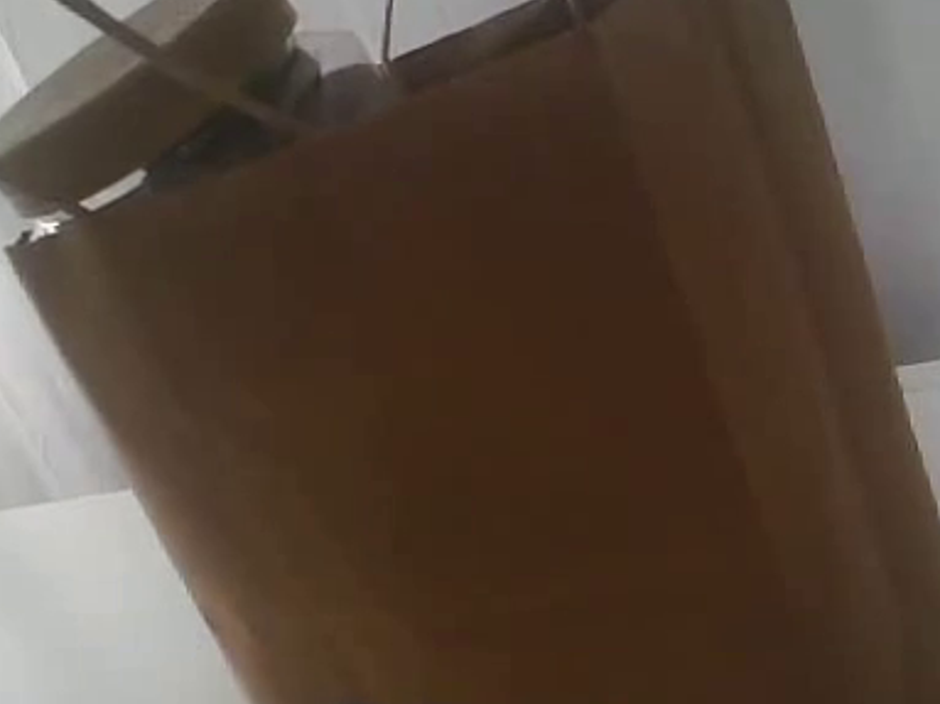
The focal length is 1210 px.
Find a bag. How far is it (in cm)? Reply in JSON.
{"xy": [494, 388], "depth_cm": 29.2}
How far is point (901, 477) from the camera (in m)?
0.38
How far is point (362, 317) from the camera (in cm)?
29.2
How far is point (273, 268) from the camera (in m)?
0.29
